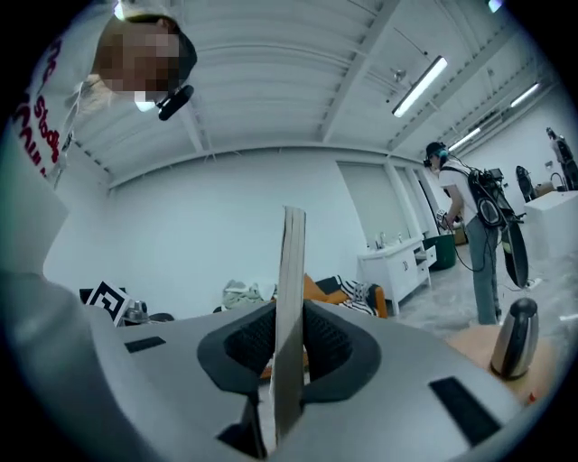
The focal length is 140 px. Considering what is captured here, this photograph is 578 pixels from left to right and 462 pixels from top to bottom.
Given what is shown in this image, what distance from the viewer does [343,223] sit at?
2.01m

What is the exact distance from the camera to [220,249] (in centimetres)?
157.3

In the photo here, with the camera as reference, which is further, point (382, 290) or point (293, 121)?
point (293, 121)

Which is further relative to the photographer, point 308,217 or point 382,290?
point 308,217

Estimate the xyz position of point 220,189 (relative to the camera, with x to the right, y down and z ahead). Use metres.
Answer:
(-0.991, -0.602, 1.763)

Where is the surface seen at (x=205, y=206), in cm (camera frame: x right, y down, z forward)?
(-116.1, -35.7, 166.4)

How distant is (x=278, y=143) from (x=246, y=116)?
64.1 centimetres

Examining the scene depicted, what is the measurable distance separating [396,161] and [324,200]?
2.92 metres

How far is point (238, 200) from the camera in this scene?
5.824 ft

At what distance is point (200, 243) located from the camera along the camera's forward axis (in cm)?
153.9

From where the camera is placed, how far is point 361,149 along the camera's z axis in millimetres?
2431

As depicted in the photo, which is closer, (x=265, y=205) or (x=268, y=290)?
(x=268, y=290)

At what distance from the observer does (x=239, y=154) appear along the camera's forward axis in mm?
1959

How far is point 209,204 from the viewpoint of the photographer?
5.521 ft

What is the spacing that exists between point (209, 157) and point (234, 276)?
1886 millimetres

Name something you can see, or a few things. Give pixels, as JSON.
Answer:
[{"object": "person", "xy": [483, 248]}]

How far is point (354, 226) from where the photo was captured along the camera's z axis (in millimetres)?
2037

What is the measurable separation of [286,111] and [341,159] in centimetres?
139.2
